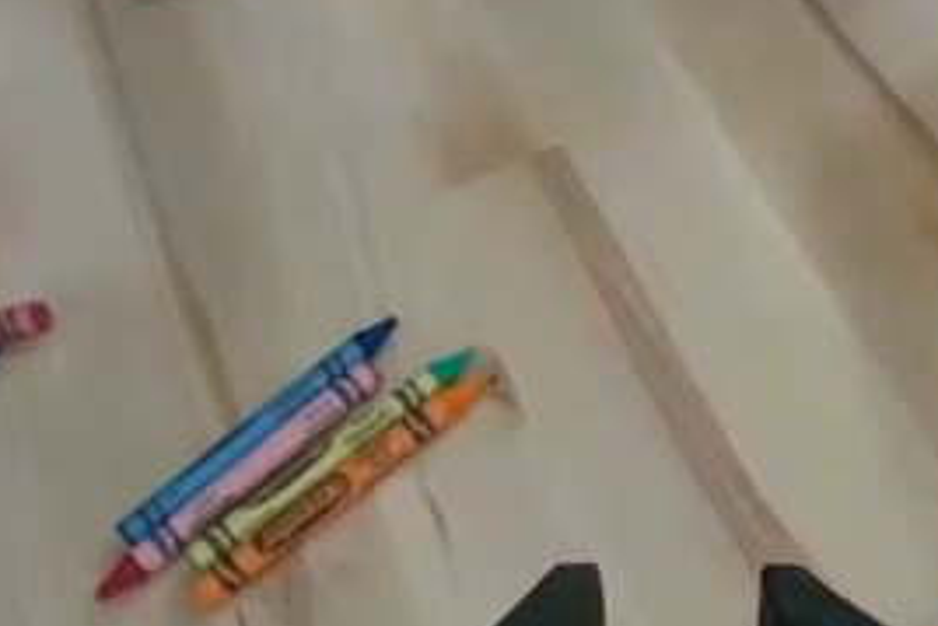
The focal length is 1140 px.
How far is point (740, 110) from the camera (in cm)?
33.9
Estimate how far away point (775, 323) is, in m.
0.305
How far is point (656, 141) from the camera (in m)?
0.337
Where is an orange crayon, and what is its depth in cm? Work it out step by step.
Position in the image: (446, 407)
Edge pixels: (197, 603), (494, 368)
Size in the image = sqrt((494 - 197)**2 + (603 - 368)**2) = 379 px
True size ~ 9.6 cm
Depth = focal length * true size / size in the image = 1140 * 9.6 / 379 = 28.9 cm
